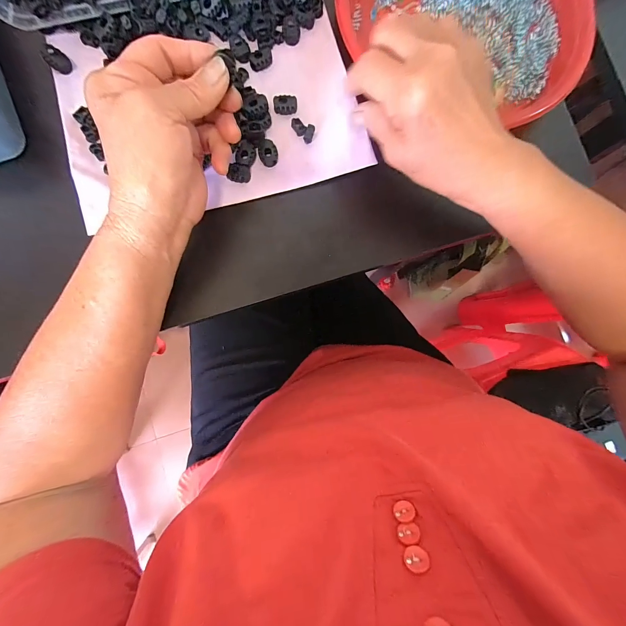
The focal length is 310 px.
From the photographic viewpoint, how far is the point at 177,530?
19.6 centimetres

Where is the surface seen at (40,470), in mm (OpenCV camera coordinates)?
(-178, 103, 199)

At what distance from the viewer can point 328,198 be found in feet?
0.93

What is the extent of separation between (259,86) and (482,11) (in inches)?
9.12

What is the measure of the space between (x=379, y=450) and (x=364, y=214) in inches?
8.00

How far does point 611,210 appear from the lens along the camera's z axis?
8.79 inches

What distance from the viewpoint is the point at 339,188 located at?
284 millimetres

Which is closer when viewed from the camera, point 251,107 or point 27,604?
point 27,604

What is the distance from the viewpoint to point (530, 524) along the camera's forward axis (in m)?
0.16

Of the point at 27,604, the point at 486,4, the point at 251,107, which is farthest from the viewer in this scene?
the point at 486,4

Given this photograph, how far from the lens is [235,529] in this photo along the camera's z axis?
0.18 m

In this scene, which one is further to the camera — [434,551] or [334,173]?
[334,173]

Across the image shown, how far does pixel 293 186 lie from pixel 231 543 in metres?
0.27

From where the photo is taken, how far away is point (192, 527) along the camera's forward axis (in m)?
0.19

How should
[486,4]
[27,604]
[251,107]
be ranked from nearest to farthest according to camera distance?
[27,604] → [251,107] → [486,4]

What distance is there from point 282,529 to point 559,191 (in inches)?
11.10

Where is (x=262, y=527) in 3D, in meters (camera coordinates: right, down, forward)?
(-0.030, 0.127, 0.181)

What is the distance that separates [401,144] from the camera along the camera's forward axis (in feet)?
0.68

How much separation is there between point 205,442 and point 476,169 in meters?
0.38

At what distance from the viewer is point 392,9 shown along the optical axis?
30.1 centimetres

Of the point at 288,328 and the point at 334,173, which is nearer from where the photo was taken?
the point at 334,173

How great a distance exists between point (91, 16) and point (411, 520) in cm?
46.4

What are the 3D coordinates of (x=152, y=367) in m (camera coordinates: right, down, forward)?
(-0.488, 0.165, 0.928)
